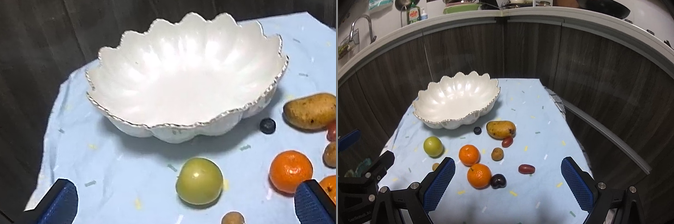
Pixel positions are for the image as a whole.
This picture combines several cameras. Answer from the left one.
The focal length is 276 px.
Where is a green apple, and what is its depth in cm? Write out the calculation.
Pixel: (199, 182)
Edge pixels: (190, 206), (210, 160)
Apparent size = sqrt((210 - 190)**2 + (206 - 160)**2) = 50 px
Actual size ~ 4.9 cm
Depth = focal length * actual size / apparent size = 276 * 4.9 / 50 = 27.0 cm
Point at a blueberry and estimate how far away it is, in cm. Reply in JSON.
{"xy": [268, 125], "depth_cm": 32.9}
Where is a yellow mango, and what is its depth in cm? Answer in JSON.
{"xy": [312, 110], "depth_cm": 30.5}
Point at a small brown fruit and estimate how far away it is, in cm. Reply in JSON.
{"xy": [233, 223], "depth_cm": 23.1}
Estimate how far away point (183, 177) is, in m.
0.25
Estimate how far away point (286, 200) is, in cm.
25.4
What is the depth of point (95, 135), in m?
0.37
